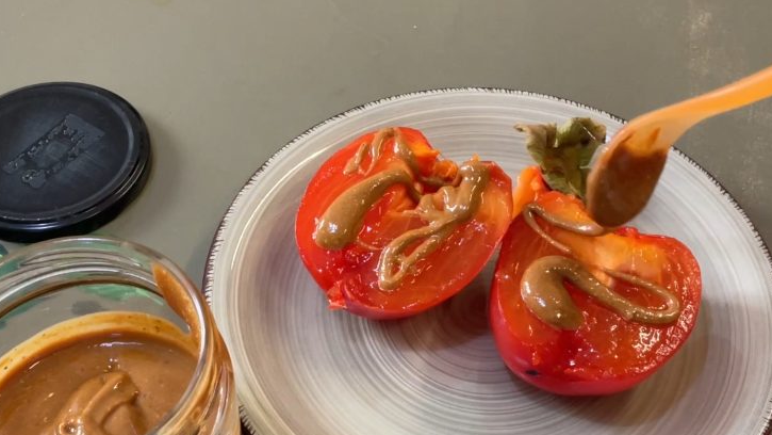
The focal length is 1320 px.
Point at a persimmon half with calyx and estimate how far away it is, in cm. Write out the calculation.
Location: (584, 280)
Edge pixels: (536, 126), (619, 390)
Size in the image = √((619 − 536)² + (390 − 126)²) = 277 px
Physical size ≈ 9.1 cm
Distance from the camera = focal length × physical size ÷ size in the image = 1320 × 9.1 ÷ 277 = 43.4 cm
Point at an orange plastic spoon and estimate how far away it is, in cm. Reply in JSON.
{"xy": [667, 126], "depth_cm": 40.0}
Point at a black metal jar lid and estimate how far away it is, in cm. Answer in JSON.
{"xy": [47, 161], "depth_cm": 51.7}
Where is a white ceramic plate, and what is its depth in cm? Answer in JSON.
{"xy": [454, 386], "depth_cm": 44.7}
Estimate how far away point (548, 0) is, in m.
0.612
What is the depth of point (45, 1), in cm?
60.7
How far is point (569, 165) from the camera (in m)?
0.464
